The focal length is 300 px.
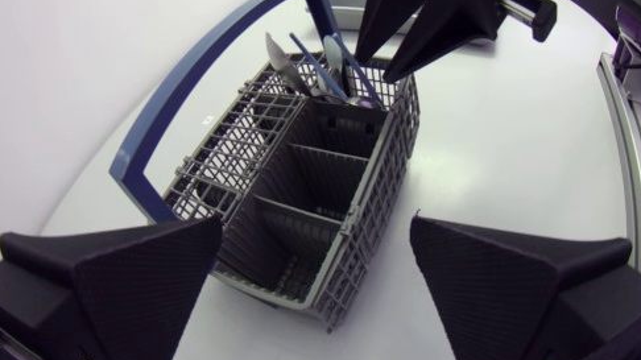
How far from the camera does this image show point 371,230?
0.699ft

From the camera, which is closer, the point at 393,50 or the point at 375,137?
the point at 375,137

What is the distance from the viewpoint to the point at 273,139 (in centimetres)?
23.1

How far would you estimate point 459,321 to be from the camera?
0.243 ft

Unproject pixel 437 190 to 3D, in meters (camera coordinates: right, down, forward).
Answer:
(0.122, 0.013, 0.297)

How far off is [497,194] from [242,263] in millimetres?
254

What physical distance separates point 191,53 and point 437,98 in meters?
0.329

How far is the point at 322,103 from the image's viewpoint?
0.246 meters

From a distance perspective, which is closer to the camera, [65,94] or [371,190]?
[371,190]

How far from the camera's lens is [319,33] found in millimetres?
245

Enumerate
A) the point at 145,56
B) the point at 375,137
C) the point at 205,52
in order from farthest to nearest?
1. the point at 145,56
2. the point at 375,137
3. the point at 205,52

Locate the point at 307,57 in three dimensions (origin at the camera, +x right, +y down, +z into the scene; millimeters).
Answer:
(-9, -91, 210)

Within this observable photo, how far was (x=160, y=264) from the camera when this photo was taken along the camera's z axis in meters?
0.063

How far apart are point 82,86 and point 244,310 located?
56.1cm

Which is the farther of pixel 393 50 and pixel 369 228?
pixel 393 50

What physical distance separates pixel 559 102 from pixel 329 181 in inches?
13.83

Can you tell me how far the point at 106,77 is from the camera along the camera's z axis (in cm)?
50.3

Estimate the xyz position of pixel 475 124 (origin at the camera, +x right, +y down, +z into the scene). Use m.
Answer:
(0.193, -0.064, 0.331)

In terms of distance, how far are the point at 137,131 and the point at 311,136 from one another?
0.537 feet

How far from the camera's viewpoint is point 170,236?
0.070 meters

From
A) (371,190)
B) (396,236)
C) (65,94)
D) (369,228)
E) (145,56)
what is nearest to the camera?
(371,190)

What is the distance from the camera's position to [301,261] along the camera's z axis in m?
0.276

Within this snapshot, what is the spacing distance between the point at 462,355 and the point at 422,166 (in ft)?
0.873
